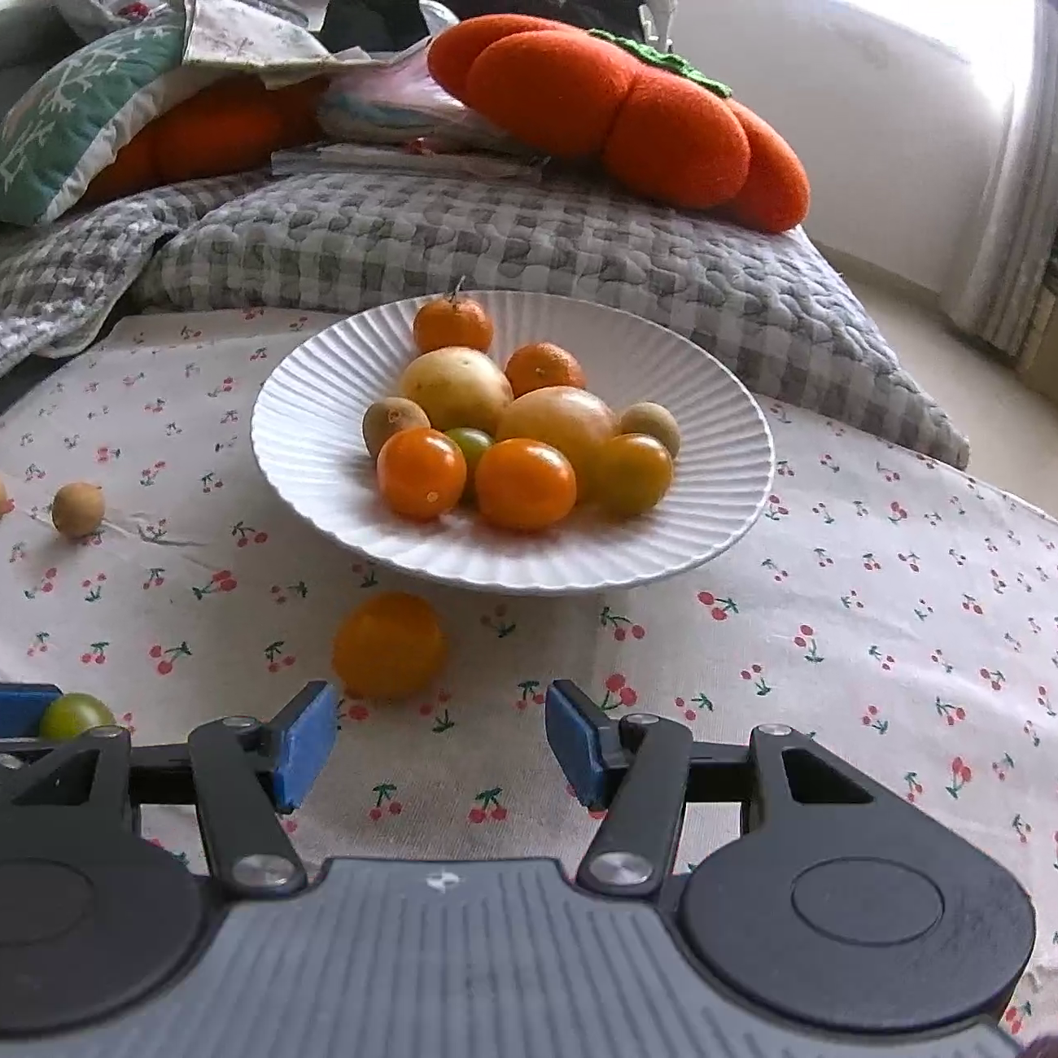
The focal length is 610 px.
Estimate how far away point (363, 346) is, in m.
0.285
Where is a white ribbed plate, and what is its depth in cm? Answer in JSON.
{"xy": [299, 456], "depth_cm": 22.3}
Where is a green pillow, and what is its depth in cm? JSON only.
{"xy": [63, 131], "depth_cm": 36.2}
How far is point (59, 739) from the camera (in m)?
0.144
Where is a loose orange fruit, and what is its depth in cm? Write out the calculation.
Location: (389, 648)
Opposite edges: (332, 646), (448, 646)
Size in the image = 448 - 332 = 116 px
Actual size ≈ 3.7 cm
Depth = focal length · actual size / size in the image = 610 · 3.7 / 116 = 19.5 cm
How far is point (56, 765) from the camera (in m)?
0.072
